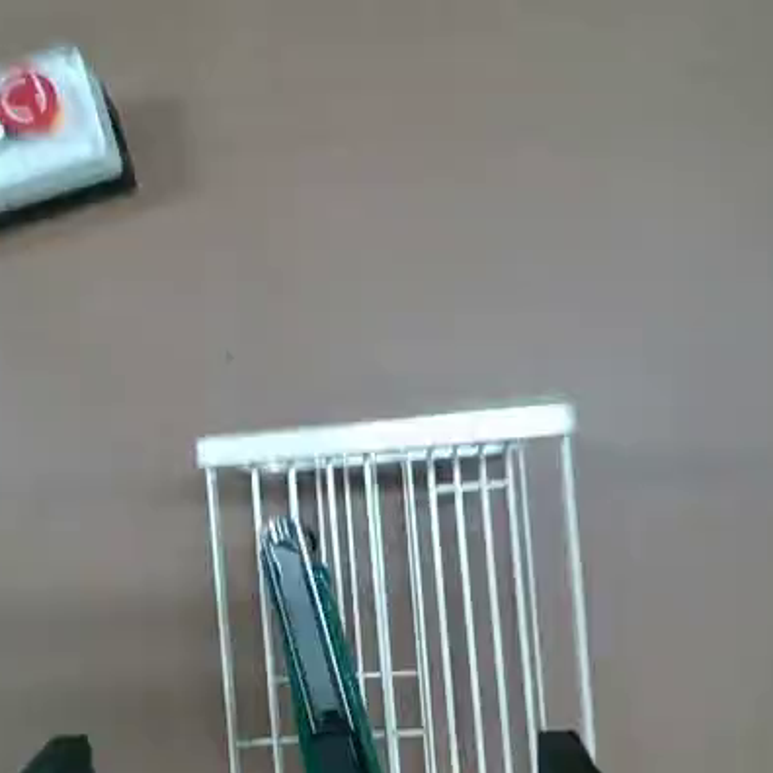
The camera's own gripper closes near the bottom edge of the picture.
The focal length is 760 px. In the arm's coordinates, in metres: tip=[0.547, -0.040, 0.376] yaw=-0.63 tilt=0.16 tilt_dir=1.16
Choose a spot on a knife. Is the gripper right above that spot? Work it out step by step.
Knife: pixel (321, 688)
Going straight down, the gripper lands at: (372, 572)
Offset right in the picture: about -0.027 m
Offset up in the picture: about -0.056 m
Picture right, in the arm's axes = (cos(yaw), sin(yaw)) = (cos(-0.63), sin(-0.63)) = (0.808, -0.589)
Picture up, in the arm's axes = (-sin(yaw), cos(yaw)) = (0.589, 0.808)
Move = offset right * picture right + offset up * picture up = -0.027 * (0.808, -0.589) + (-0.056) * (0.589, 0.808) = (-0.055, -0.029) m
Target = tip + move = (0.547, -0.040) + (-0.055, -0.029) = (0.492, -0.069) m
Distance to move = sqrt((-0.055)^2 + (-0.029)^2) = 0.062 m
Lined up (within 0.02 m)? 0.062 >= 0.02, so no
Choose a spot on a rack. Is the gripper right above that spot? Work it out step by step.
Rack: pixel (393, 442)
Going straight down, the gripper lands at: (372, 572)
Offset right in the picture: about 0.015 m
Offset up in the picture: about 0.075 m
Picture right, in the arm's axes = (cos(yaw), sin(yaw)) = (cos(-0.63), sin(-0.63)) = (0.808, -0.589)
Picture up, in the arm's axes = (-sin(yaw), cos(yaw)) = (0.589, 0.808)
Move = offset right * picture right + offset up * picture up = 0.015 * (0.808, -0.589) + 0.075 * (0.589, 0.808) = (0.056, 0.052) m
Target = tip + move = (0.547, -0.040) + (0.056, 0.052) = (0.603, 0.012) m
Distance to move = sqrt(0.056^2 + 0.052^2) = 0.076 m
Lined up (within 0.02 m)? 0.076 >= 0.02, so no
